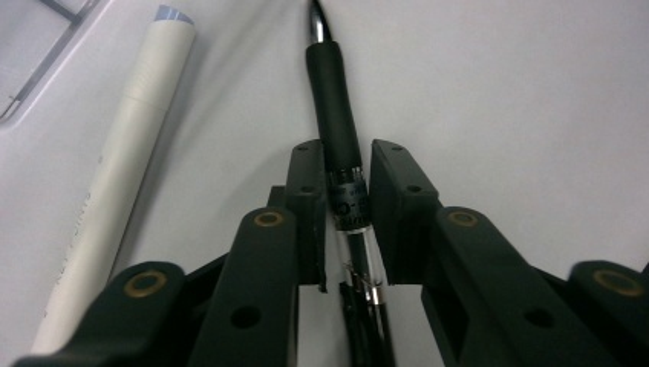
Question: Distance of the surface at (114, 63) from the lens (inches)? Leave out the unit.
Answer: 4.1

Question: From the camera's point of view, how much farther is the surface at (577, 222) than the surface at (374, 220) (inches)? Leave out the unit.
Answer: 0.9

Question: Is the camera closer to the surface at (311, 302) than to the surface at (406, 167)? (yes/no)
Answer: no

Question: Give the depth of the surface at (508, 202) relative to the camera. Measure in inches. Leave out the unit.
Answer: 4.5

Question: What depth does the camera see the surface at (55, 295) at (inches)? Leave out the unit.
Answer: 3.9

